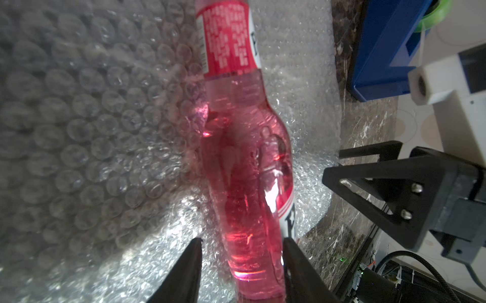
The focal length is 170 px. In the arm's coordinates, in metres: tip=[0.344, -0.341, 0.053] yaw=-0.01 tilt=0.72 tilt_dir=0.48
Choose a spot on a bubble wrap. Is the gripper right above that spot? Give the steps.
Bubble wrap: pixel (105, 201)
Spot straight below the gripper: (240, 247)
Offset right in the picture ≈ -0.057 m
Offset up in the picture ≈ 0.027 m
Picture right, in the arm's axes = (cos(yaw), sin(yaw)) = (cos(-0.01), sin(-0.01)) = (1.000, -0.010)
Picture up, in the arm's axes = (-sin(yaw), cos(yaw)) = (0.010, 1.000)
Move = offset right × picture right + offset up × picture up = -0.057 × (1.000, -0.010) + 0.027 × (0.010, 1.000) = (-0.057, 0.028) m
Goal = tip + move = (0.344, -0.341) + (-0.057, 0.028) = (0.287, -0.313) m
Distance to move = √((-0.057)² + 0.028²) = 0.064 m
Lined up (within 0.02 m)? 0.064 ≥ 0.02, so no
